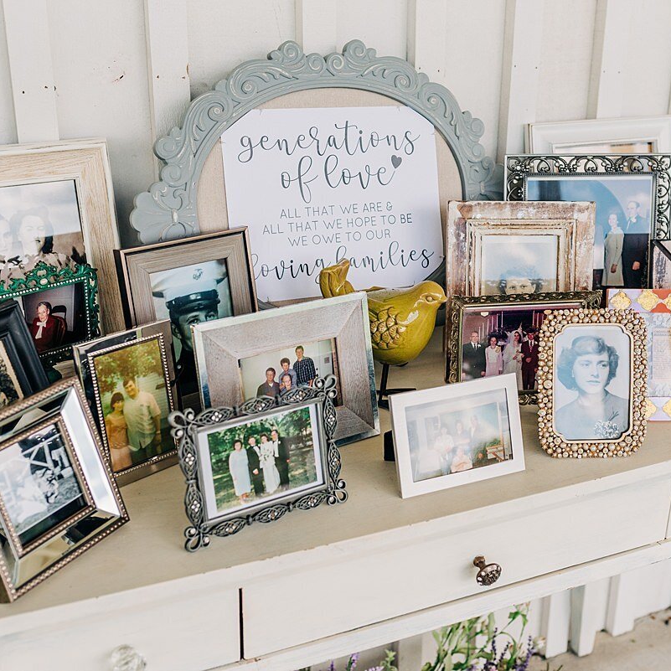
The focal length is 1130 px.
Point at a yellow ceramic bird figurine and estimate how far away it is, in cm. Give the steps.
Location: (392, 313)
Opposite edges: (322, 272), (430, 336)
Size in pixels = √((430 - 322)² + (336 - 272)²) = 126 px
Actual size ≈ 18.2 cm
Depth = focal length × actual size / size in pixels = 1130 × 18.2 / 126 = 163.2 cm
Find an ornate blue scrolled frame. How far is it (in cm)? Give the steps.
Location: (278, 82)
Opposite edges: (154, 152), (453, 97)
Size in pixels = √((453 - 154)² + (152 - 97)²) = 304 px
Actual size ≈ 44.6 cm
Depth = focal length × actual size / size in pixels = 1130 × 44.6 / 304 = 165.8 cm
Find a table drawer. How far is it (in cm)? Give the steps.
Location: (444, 566)
Opposite edges: (245, 621), (670, 500)
Size in pixels = √((670 - 245)² + (621 - 500)²) = 442 px
Actual size ≈ 59.3 cm
Depth = focal length × actual size / size in pixels = 1130 × 59.3 / 442 = 151.6 cm
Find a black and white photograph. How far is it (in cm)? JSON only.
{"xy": [1, 236], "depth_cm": 152.3}
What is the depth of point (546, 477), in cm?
153.3
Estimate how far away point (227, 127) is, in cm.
164.5
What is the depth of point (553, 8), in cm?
186.4
